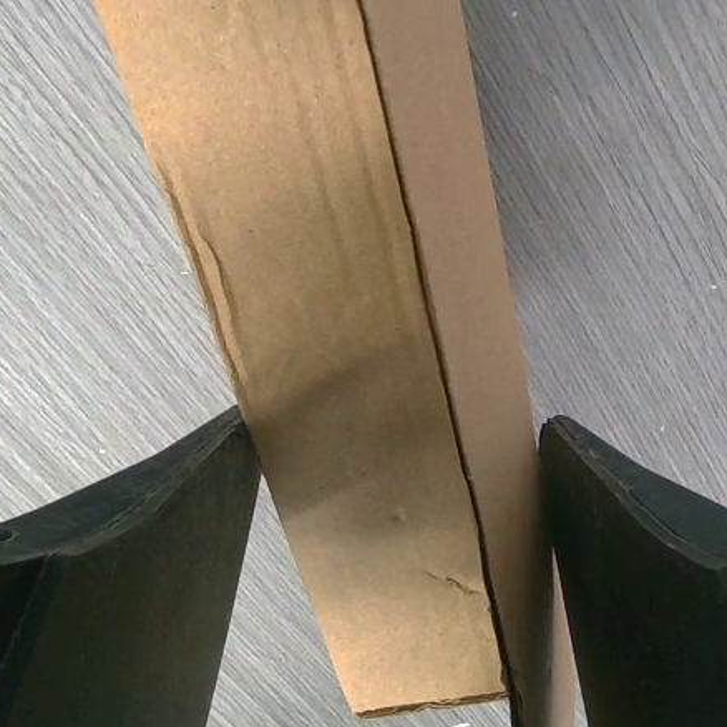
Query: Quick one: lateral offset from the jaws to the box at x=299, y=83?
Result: Left: 15 millimetres
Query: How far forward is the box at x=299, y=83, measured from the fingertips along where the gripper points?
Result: 14 millimetres
